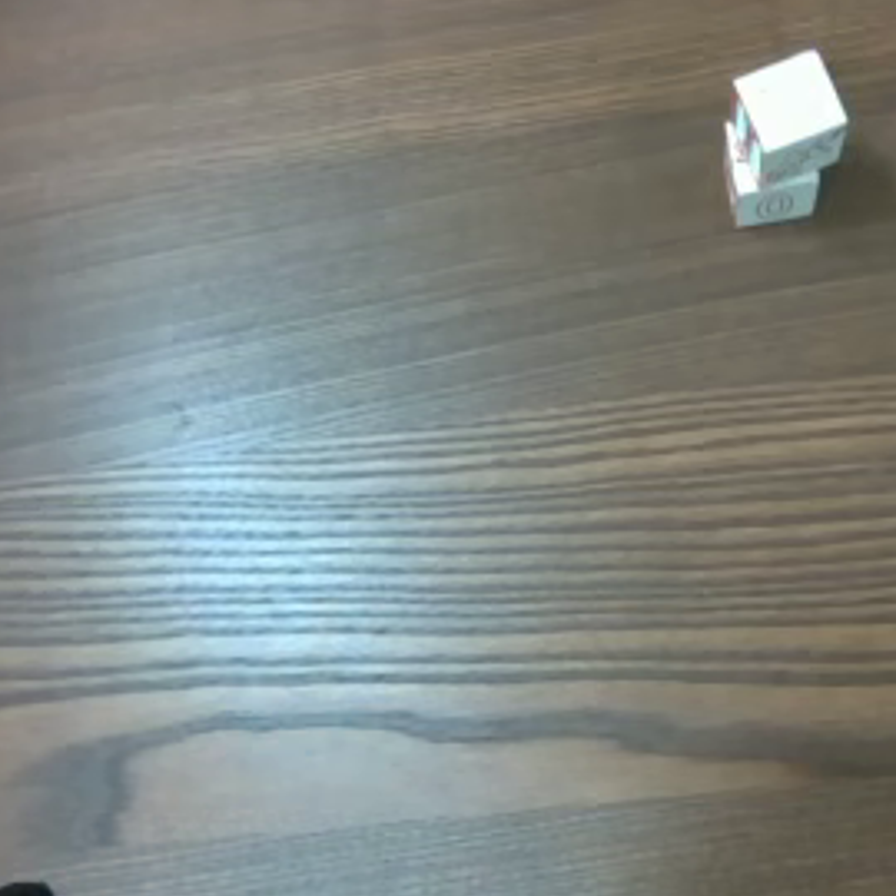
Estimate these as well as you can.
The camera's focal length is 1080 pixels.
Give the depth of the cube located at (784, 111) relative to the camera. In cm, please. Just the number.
36.1
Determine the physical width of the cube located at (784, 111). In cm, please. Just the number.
3.4
